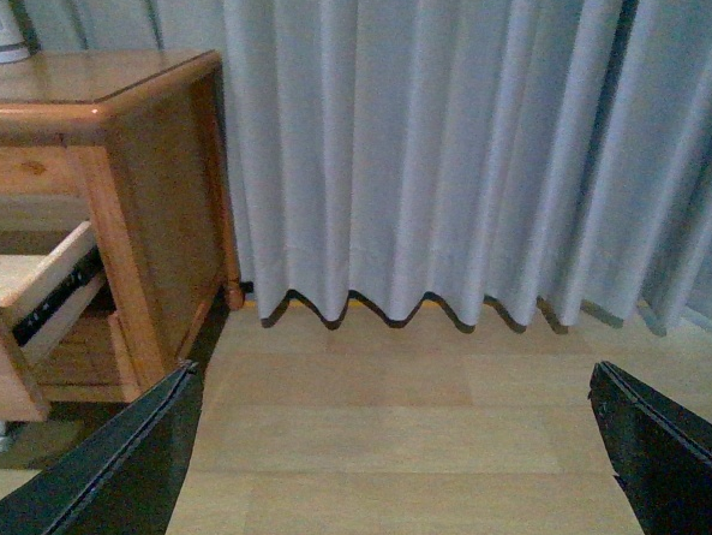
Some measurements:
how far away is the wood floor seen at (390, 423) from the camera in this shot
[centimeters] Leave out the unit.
76.2
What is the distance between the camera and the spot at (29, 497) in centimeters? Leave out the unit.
6.4
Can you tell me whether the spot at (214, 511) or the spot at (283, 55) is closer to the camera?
spot at (214, 511)
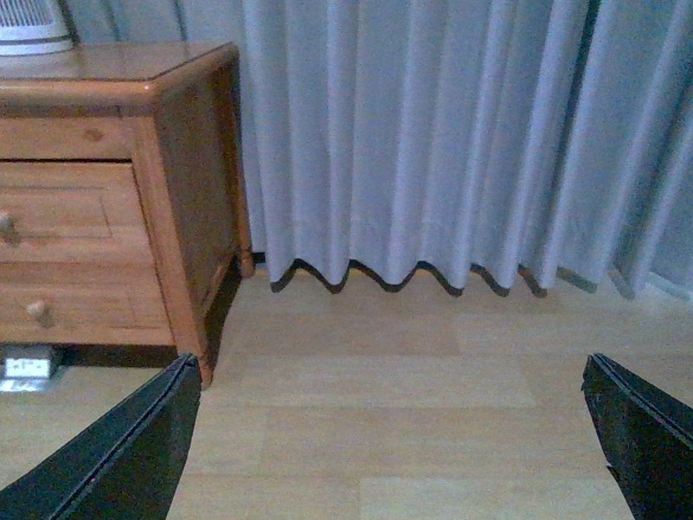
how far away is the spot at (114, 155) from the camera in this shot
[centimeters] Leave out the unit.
58.3
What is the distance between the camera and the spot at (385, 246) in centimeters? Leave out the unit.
97.5
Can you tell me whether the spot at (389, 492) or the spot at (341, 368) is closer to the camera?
spot at (389, 492)
